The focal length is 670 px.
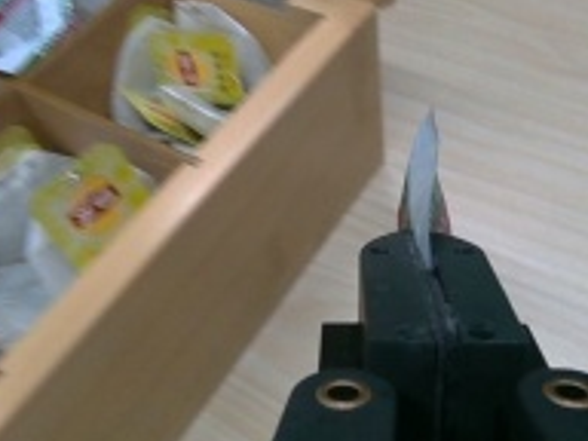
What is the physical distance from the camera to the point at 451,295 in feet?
0.283

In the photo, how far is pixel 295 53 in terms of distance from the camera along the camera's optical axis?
0.659ft

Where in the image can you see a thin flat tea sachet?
(421, 188)

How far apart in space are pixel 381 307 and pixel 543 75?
0.783ft

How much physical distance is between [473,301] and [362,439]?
0.096 ft

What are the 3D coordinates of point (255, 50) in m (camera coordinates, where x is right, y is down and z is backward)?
(-0.012, -0.058, -0.230)

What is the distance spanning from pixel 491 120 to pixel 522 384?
0.222 meters

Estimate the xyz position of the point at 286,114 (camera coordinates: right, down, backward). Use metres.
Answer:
(-0.002, -0.030, -0.190)

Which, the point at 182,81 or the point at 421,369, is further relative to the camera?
the point at 182,81

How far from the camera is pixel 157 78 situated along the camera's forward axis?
245 millimetres

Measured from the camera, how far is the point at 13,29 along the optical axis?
0.729 feet

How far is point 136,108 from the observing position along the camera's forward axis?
238mm

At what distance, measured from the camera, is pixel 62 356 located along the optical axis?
15.1 centimetres

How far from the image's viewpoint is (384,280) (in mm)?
93

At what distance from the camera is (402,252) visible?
4.22 inches

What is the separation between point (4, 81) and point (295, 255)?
0.105m

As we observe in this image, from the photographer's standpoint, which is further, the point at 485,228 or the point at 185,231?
the point at 485,228

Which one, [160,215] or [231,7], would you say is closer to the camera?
[160,215]
